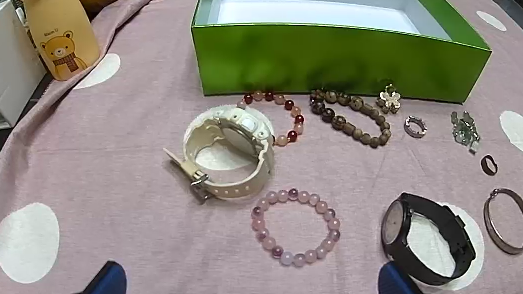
Pick the nearer of the bear-print bottle and the cream watch @ [235, 125]. Answer in JSON.
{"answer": "cream watch"}
checking depth order, the black watch @ [396, 222] or the green box nearer the camera? Answer in JSON.
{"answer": "black watch"}
6 inches: is the cream watch @ [235, 125] wider than that? Answer in JSON.
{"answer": false}
